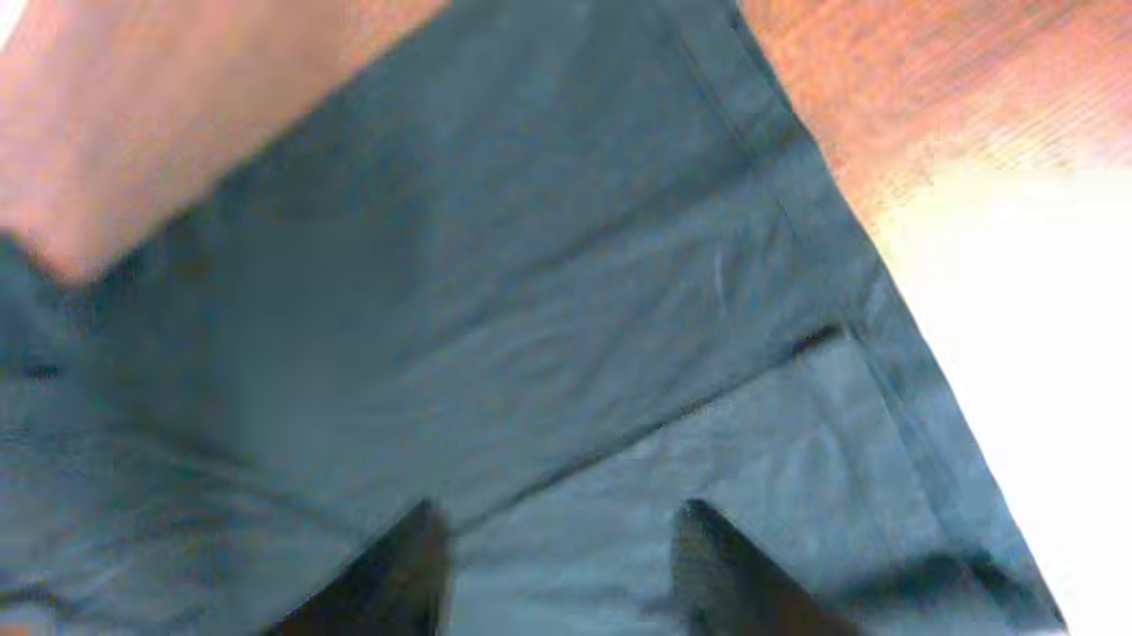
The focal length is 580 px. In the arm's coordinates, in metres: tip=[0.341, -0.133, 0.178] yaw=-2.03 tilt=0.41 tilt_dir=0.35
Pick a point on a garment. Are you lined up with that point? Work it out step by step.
Garment: pixel (520, 306)
Going straight down, the gripper lands at: (683, 330)
Error right in the image: about -0.084 m
Error up in the image: about 0.008 m
Image right, in the arm's axes = (cos(yaw), sin(yaw)) = (cos(-2.03), sin(-2.03)) = (-0.443, -0.896)
Image up, in the arm's axes = (-sin(yaw), cos(yaw)) = (0.896, -0.443)
Move = error right * image right + error up * image up = -0.084 * (-0.443, -0.896) + 0.008 * (0.896, -0.443) = (0.044, 0.072) m
New position = tip + move = (0.341, -0.133) + (0.044, 0.072) = (0.385, -0.061) m
Length of the move = sqrt(0.044^2 + 0.072^2) = 0.084 m
Lined up (within 0.02 m)? 0.084 >= 0.02, so no
